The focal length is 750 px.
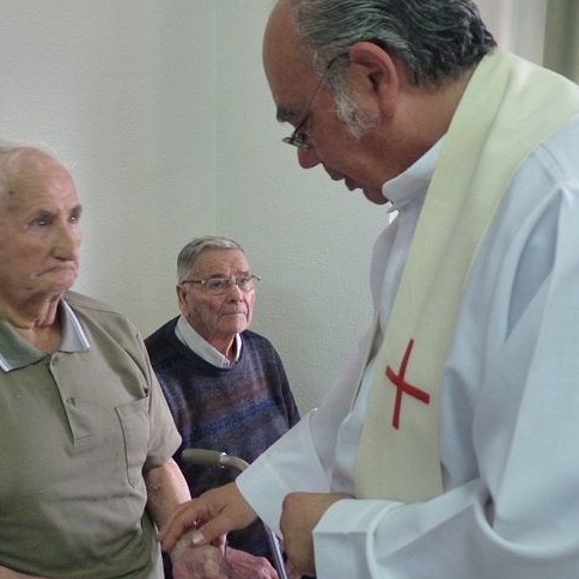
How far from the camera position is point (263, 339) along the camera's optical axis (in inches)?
89.8

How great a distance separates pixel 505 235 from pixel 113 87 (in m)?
1.57

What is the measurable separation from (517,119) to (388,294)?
0.97 feet

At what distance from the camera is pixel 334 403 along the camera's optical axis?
1.29m

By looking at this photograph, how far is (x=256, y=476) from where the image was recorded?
1.28 meters

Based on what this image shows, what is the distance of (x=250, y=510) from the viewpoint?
1.26 m

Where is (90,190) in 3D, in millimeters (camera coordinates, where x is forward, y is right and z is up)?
(2028, -542, 268)

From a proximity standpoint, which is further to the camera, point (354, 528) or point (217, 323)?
point (217, 323)

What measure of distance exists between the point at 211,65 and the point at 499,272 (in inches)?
74.4

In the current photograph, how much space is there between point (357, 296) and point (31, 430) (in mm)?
1254

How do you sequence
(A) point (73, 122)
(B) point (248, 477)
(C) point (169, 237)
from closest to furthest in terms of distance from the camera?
(B) point (248, 477)
(A) point (73, 122)
(C) point (169, 237)

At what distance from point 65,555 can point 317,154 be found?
866 millimetres

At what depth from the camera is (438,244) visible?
88cm

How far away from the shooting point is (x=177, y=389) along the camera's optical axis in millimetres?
2002

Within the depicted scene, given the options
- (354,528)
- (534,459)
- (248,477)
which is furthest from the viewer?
(248,477)

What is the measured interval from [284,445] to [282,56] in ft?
2.21

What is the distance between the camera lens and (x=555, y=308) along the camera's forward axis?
0.70 meters

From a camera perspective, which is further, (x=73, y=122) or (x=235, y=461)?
(x=73, y=122)

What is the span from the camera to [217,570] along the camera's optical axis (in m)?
1.41

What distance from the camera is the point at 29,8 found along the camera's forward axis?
179 cm

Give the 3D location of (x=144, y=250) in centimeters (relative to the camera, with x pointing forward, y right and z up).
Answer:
(224, -44, 12)

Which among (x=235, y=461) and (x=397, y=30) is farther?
(x=235, y=461)

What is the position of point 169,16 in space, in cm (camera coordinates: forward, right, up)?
(224, -36, 82)
